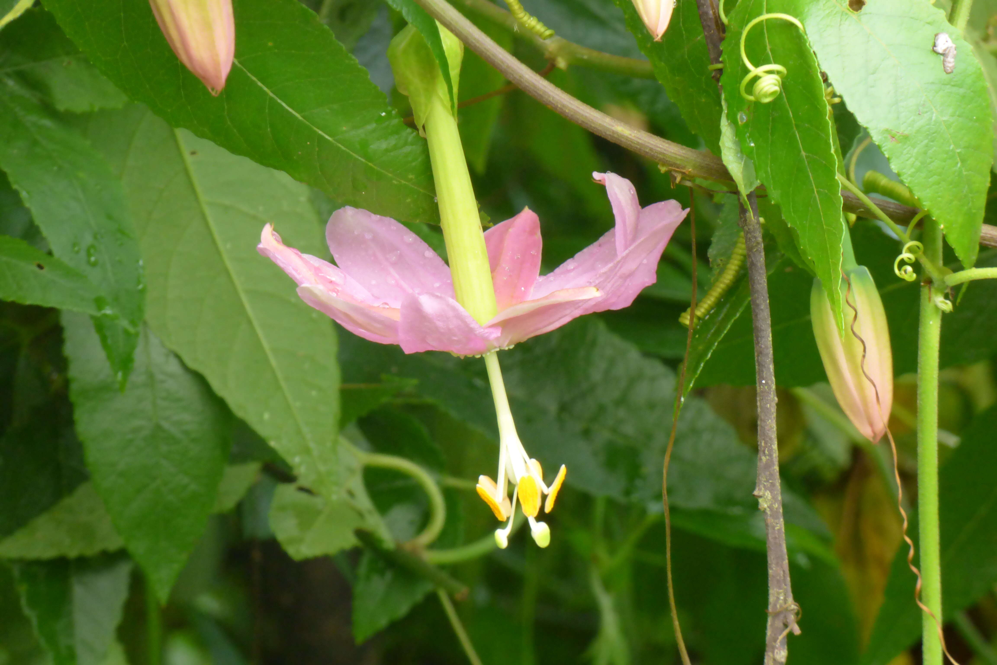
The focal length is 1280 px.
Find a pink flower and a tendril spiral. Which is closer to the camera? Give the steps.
Pink flower: pixel (425, 287), depth ~ 24.6 cm
Tendril spiral: pixel (765, 71), depth ~ 22.2 cm
Compare the depths: 22.2 < 24.6
Answer: tendril spiral
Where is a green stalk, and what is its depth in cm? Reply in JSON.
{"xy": [459, 214], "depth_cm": 23.1}
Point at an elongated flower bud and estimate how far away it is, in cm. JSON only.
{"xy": [856, 351], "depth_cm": 23.7}
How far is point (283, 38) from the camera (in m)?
0.243
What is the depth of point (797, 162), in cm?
22.1
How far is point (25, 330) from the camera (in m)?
0.358
